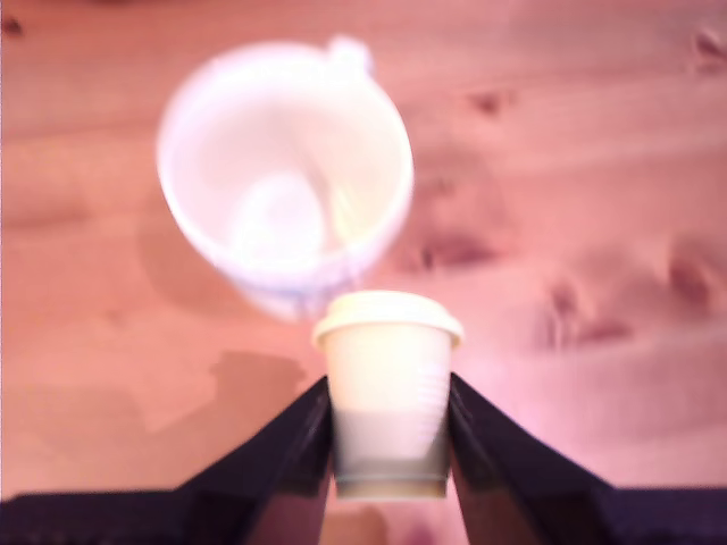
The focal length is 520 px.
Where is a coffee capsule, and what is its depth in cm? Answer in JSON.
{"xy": [389, 385], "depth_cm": 11.0}
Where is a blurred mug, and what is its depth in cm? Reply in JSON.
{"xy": [283, 170], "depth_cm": 24.7}
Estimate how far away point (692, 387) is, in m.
0.245
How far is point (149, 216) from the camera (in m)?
0.247
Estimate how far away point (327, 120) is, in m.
0.206
